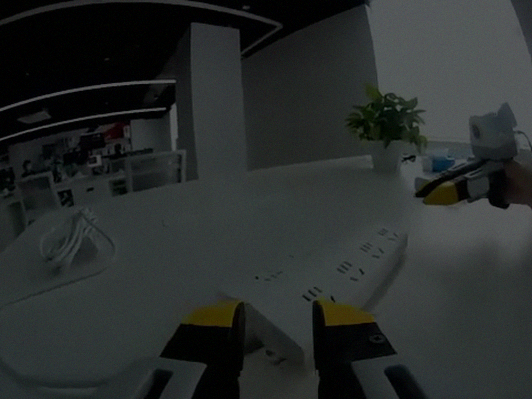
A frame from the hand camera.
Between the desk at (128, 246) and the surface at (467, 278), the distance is 18 inches.
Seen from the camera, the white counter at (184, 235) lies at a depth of 15 inches.
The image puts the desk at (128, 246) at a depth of 13 inches.
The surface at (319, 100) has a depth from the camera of 105 inches.
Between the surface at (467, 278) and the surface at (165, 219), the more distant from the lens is the surface at (165, 219).
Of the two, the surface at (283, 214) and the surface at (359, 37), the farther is the surface at (359, 37).
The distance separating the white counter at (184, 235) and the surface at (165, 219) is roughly 5 inches.
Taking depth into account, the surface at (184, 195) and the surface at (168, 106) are 193 inches apart.
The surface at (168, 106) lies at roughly 185 inches from the camera.
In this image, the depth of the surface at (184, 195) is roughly 27 inches.
